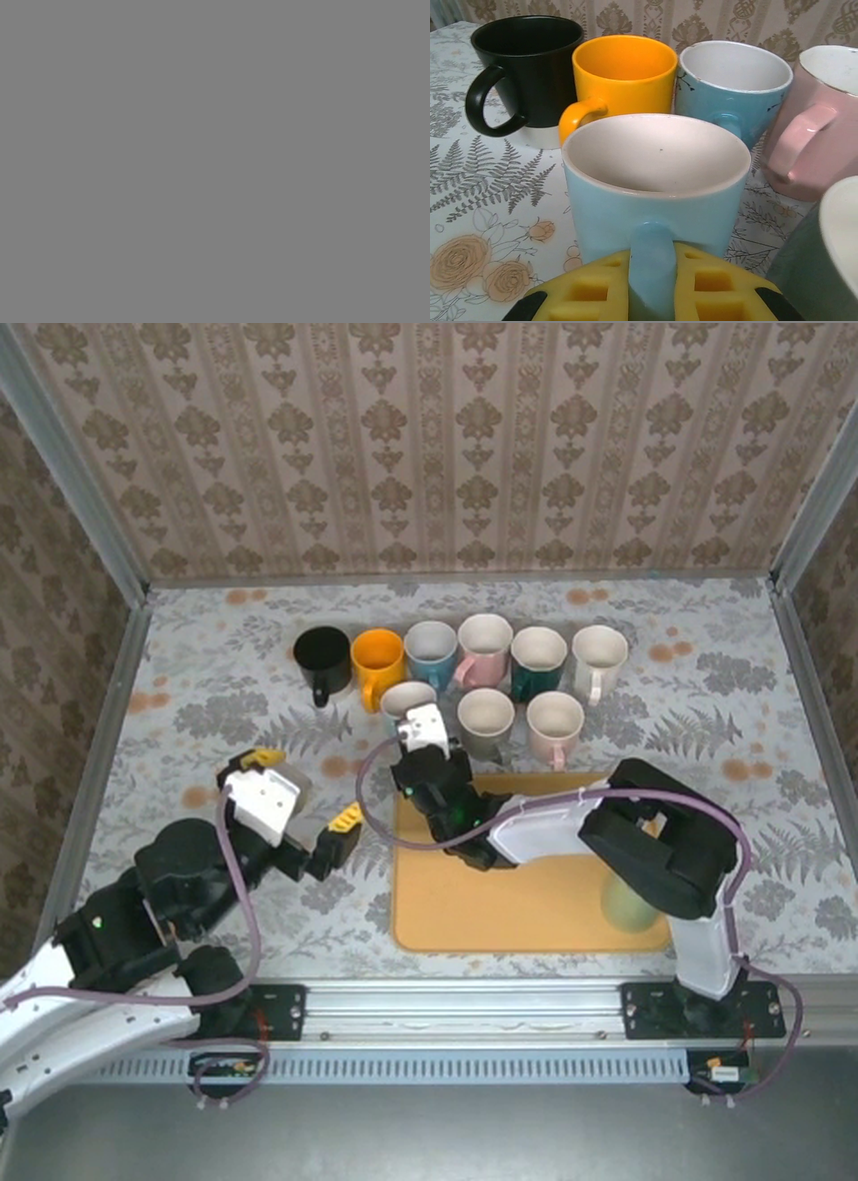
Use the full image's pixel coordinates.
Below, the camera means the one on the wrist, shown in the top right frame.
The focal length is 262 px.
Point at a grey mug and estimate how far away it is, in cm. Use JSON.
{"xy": [839, 254], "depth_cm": 9.1}
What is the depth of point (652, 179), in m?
0.154
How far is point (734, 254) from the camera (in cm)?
19.5
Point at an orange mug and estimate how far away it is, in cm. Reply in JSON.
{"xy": [624, 74], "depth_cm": 23.8}
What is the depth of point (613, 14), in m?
0.452
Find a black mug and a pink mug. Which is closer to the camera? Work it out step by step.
Black mug: pixel (524, 67), depth ≈ 19.0 cm
Pink mug: pixel (824, 120), depth ≈ 15.3 cm
Depths: 15.3 < 19.0
Closer: pink mug
